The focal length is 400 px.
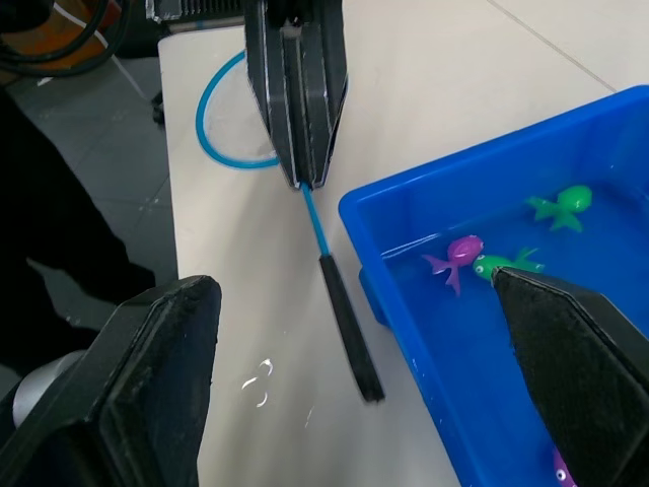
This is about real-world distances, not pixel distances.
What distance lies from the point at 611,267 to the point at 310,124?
20.8cm

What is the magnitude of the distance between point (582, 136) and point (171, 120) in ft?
1.29

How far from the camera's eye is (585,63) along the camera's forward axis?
0.36 metres

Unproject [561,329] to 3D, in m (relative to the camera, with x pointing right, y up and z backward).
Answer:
(0.044, -0.016, -0.073)

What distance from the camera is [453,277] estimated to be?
0.794 feet

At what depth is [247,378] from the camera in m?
0.26

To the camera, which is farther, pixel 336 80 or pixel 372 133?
pixel 372 133

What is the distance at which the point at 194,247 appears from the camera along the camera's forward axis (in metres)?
0.33

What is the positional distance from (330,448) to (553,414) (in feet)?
0.57

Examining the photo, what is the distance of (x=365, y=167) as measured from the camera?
0.33 m

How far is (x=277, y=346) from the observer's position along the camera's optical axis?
264mm

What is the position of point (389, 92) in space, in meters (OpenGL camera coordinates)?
(0.065, 0.146, -0.392)

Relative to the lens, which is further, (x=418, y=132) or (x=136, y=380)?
(x=418, y=132)

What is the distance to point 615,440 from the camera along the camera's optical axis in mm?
60

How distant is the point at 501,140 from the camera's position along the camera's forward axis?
0.22 m

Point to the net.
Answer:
(322, 247)

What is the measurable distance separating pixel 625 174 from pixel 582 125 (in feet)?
0.18

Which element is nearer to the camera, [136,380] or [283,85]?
[136,380]
